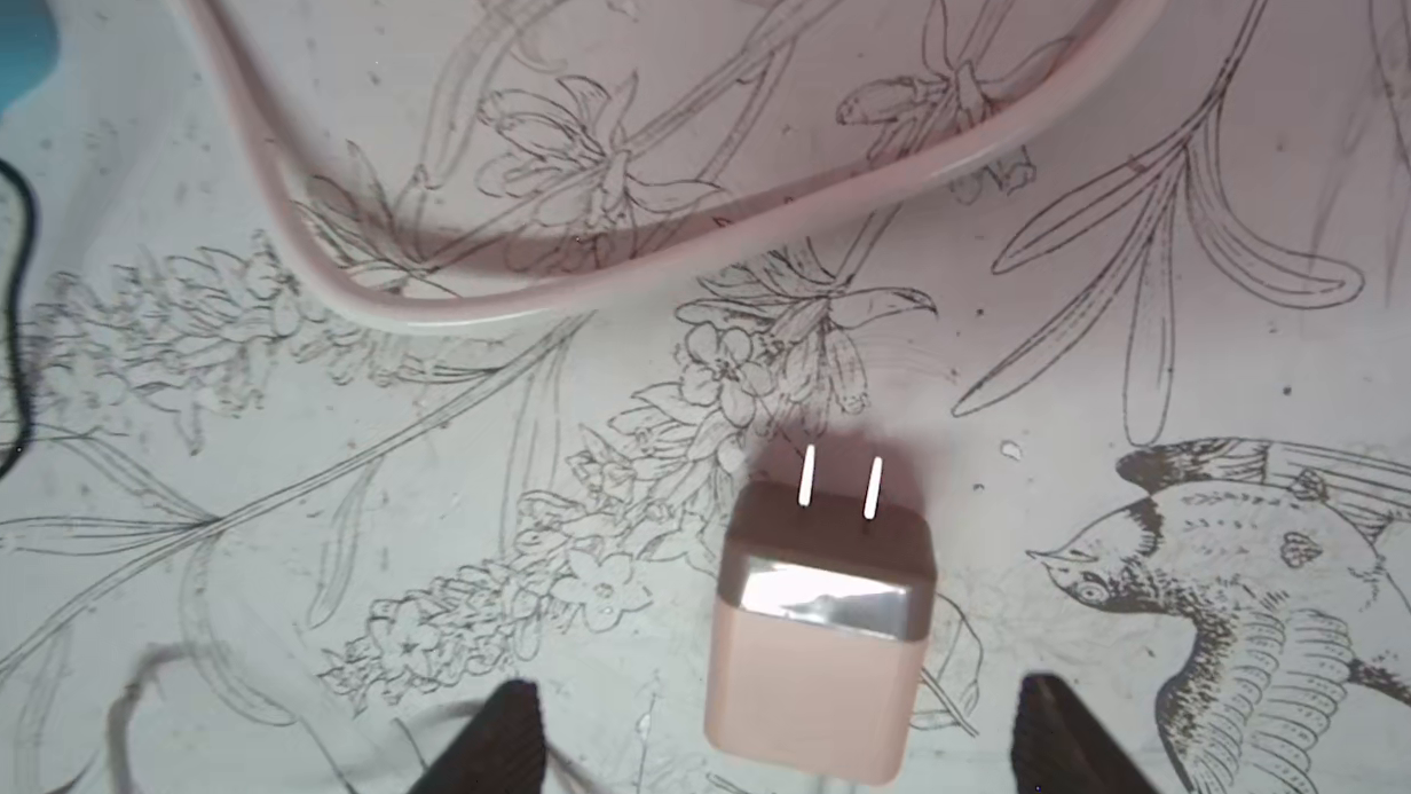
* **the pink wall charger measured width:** 4.1 centimeters
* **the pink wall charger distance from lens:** 14.4 centimeters
